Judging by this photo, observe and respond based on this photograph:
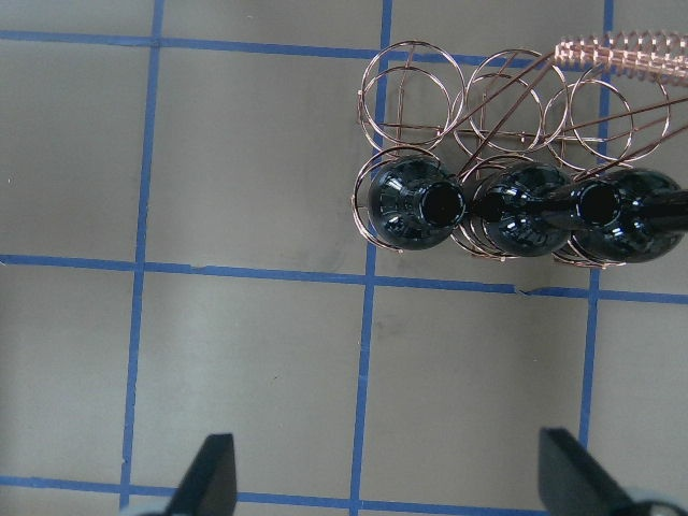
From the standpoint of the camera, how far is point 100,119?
20.84 inches

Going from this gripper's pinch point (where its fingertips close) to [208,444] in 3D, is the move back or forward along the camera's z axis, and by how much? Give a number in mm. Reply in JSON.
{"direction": "back", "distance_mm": 23}

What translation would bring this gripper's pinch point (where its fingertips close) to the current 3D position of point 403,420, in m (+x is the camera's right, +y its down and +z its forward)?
(0.049, 0.115, 0.369)

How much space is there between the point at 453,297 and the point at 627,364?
7.79 inches

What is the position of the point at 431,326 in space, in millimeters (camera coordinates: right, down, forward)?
(90, 72, 528)

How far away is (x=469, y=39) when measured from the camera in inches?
20.76

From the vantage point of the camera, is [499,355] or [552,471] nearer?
[552,471]

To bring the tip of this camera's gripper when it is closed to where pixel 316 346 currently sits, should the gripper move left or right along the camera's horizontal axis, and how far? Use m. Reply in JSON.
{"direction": "left", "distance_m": 0.043}

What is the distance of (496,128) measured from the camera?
1.587ft

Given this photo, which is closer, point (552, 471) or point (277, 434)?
point (552, 471)

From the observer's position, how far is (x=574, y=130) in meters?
0.520

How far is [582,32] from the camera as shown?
1.727 ft

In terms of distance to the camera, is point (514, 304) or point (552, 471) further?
point (514, 304)

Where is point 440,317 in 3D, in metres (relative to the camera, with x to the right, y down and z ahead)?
(0.099, 0.063, 0.528)

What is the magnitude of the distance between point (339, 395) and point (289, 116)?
29.9 cm

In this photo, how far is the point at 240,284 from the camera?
0.530m

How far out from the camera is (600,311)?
0.527 metres

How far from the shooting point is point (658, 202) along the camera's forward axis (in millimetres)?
332

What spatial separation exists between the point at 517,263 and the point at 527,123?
5.84 inches

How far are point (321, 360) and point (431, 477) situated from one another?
0.170 m

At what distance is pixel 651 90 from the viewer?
20.71 inches

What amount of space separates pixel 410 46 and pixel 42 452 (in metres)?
0.583

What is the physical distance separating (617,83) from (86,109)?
56.3 centimetres

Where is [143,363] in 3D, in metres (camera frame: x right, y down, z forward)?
(-0.215, 0.112, 0.531)

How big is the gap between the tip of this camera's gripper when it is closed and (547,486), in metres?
0.050
